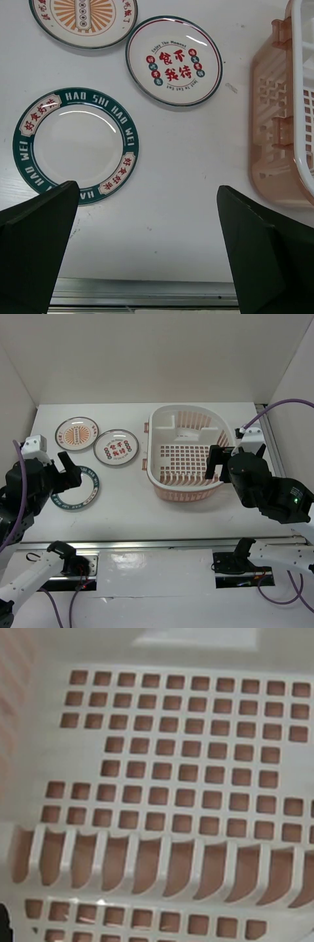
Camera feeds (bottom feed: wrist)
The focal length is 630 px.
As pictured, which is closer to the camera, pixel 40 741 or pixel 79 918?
pixel 79 918

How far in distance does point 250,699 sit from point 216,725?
0.037m

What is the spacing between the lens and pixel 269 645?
1.732 ft

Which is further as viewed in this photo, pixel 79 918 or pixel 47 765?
pixel 47 765

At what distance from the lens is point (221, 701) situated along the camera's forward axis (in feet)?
1.805

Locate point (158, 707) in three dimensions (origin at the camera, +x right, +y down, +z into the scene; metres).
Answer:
(0.002, -0.066, 0.553)

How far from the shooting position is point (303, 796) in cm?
50.2

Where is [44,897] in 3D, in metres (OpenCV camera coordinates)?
(-0.088, 0.089, 0.498)

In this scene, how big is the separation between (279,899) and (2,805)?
0.759 ft

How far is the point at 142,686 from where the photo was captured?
567 mm

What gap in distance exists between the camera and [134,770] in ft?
1.755

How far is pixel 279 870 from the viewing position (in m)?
0.439

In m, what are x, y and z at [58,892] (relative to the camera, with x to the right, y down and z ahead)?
(-0.076, 0.084, 0.495)

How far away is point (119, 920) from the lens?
0.485m

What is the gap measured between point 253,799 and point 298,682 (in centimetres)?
11.7

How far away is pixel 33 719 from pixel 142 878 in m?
0.177

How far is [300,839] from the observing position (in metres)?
0.490

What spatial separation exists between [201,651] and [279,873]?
214 millimetres

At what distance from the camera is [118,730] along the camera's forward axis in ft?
1.803

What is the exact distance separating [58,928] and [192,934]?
104 mm
